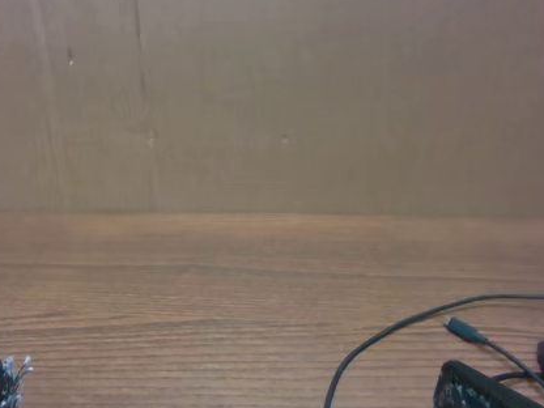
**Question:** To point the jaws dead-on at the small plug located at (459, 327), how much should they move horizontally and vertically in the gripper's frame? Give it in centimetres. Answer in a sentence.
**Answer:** It's 20.5 cm right and 17.1 cm down in the gripper's frame.

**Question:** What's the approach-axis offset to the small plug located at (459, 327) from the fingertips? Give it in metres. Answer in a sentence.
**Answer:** The forward offset of the small plug located at (459, 327) from the gripper's fingertips along the gripper's axis is 0.238 m.

